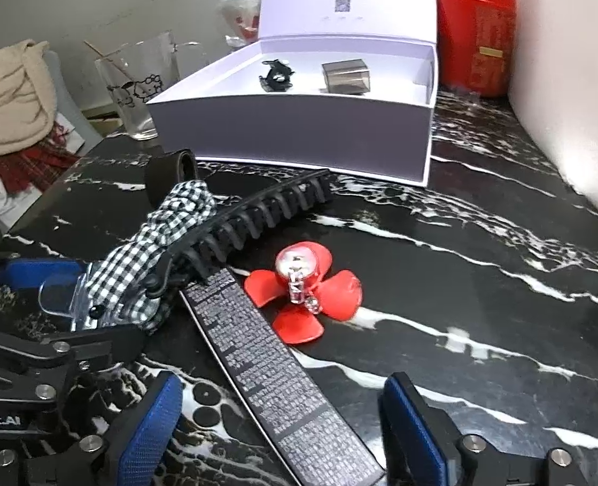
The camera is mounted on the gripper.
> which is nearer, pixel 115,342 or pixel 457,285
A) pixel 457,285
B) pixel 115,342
B
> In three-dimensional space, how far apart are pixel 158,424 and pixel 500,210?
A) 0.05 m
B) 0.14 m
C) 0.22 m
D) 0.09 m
C
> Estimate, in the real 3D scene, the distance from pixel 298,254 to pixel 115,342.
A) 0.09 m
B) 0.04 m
A
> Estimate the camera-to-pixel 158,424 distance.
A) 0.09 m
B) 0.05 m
A
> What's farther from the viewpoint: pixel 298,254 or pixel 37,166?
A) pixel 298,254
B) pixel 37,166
B
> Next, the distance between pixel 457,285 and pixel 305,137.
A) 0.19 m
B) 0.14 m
B
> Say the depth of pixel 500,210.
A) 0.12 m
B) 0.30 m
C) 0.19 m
C
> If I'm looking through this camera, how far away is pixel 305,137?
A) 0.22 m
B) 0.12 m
A
